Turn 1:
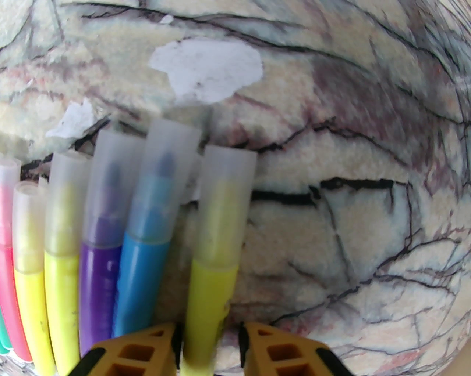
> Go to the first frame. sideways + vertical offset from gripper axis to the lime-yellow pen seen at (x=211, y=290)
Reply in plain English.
0.003 metres to the left and 0.023 metres up to line up with the lime-yellow pen seen at (x=211, y=290).
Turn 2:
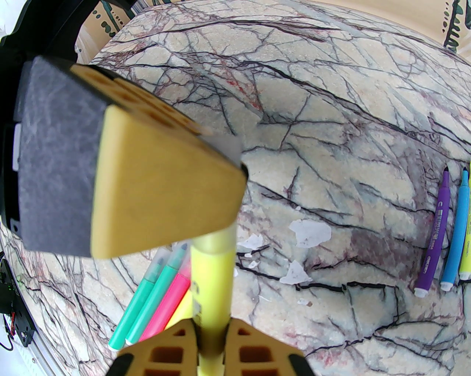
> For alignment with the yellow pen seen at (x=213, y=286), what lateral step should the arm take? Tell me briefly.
Close to 0.002 metres to the left.
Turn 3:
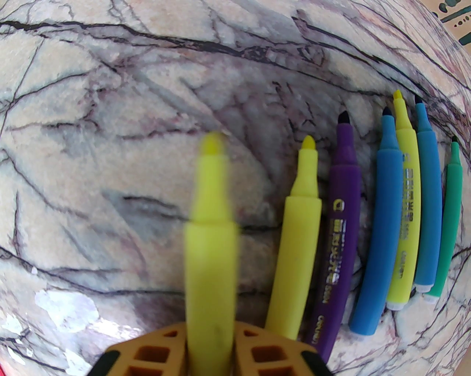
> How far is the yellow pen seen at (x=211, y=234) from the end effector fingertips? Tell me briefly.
Estimated at 0.043 metres.
